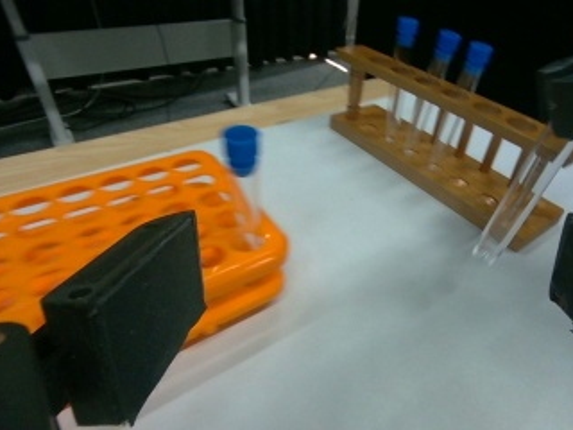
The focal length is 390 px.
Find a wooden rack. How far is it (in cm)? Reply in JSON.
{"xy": [464, 183], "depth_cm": 34.5}
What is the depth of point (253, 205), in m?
0.192
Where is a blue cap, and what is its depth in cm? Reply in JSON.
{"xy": [240, 135], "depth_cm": 16.9}
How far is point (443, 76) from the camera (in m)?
0.330
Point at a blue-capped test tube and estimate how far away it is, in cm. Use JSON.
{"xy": [407, 29], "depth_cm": 32.9}
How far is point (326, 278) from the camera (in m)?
0.263
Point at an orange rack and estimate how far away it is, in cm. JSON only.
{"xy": [34, 232], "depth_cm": 20.6}
